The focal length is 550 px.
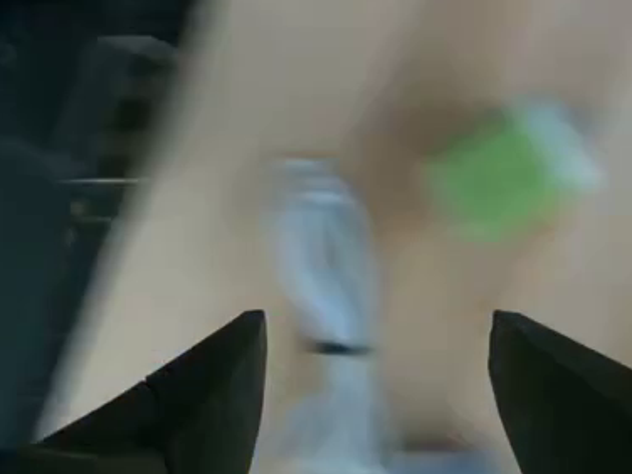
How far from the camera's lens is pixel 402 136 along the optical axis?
18.0cm

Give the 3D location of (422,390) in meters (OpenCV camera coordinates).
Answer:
(0.038, 0.055, 0.192)

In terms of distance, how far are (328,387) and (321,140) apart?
0.086 metres

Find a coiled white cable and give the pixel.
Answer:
(323,283)

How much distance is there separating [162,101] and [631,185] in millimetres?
158

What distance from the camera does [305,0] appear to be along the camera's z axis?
174 mm

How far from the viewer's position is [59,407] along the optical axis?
0.635ft

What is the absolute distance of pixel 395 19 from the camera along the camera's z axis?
17.5 cm

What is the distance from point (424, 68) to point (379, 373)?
10.5cm

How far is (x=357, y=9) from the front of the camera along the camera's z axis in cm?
17.4

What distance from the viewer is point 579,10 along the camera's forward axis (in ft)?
0.568

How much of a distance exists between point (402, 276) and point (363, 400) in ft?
0.154

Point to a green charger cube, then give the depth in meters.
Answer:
(508, 172), 0.173 meters

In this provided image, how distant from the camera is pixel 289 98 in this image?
0.585ft

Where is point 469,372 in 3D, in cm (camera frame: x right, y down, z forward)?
(5.5, 4.8, 19.1)

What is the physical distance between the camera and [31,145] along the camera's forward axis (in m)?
0.185
